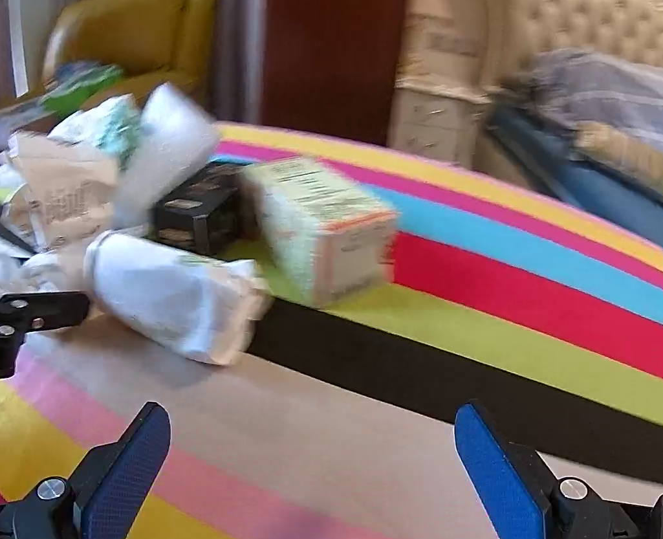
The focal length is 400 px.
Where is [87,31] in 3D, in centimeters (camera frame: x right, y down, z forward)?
(-99.9, -103.3, 122.3)

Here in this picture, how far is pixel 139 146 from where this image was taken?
0.659ft

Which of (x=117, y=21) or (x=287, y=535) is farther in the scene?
(x=117, y=21)

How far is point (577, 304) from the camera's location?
0.803 ft

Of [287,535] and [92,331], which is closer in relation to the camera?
[287,535]

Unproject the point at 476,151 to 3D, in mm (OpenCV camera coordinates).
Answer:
(668, -550, 1705)

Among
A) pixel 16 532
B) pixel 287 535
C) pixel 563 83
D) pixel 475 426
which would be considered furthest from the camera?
pixel 563 83

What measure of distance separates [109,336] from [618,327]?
32.4cm

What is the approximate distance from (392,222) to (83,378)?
177 mm

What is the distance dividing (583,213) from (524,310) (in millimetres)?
234

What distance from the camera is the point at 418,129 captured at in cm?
150.1

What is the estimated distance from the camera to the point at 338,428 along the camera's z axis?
15.8 centimetres

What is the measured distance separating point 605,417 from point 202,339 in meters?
0.212

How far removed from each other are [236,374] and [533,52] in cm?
188.6

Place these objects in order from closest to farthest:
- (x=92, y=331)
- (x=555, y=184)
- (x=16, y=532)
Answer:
(x=16, y=532) < (x=92, y=331) < (x=555, y=184)

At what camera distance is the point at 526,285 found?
10.01 inches

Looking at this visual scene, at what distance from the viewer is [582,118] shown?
118.9 centimetres

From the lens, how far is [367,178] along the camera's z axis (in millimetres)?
364

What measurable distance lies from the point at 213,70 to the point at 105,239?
168.0 cm

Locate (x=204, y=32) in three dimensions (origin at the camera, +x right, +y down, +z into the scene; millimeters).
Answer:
(-494, -971, 1348)

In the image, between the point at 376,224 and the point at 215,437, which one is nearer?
the point at 215,437

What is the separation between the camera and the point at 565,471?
0.143m

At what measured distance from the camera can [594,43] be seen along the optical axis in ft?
4.447
